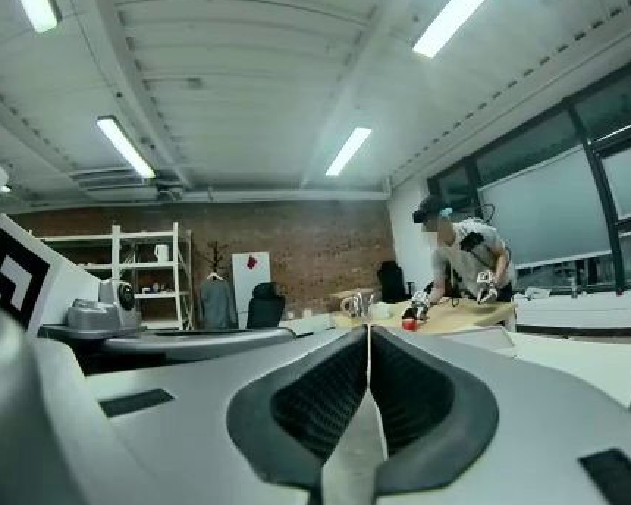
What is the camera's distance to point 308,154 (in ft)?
10.284

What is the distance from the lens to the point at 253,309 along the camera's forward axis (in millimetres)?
2249

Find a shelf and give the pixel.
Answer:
[147, 266]

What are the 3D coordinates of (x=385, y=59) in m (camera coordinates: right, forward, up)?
(0.520, 1.406, 1.657)

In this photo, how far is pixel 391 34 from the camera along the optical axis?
45.05 inches

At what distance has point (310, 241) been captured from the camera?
4097 mm

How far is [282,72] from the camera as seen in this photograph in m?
1.599

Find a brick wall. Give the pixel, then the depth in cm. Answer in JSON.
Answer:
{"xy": [297, 256], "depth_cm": 403.4}

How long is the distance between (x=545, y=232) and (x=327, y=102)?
9.690 ft

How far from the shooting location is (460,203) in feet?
9.534

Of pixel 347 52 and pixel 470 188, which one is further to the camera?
pixel 470 188

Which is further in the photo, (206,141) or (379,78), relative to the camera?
(206,141)

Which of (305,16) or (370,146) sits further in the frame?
(370,146)

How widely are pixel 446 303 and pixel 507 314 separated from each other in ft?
1.718

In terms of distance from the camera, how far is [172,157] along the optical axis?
2553 millimetres

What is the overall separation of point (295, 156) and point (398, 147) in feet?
5.245

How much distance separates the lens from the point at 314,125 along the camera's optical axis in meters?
2.425

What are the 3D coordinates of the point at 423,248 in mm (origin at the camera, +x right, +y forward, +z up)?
(1847, 3530, 27)

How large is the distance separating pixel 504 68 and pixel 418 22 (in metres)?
1.141
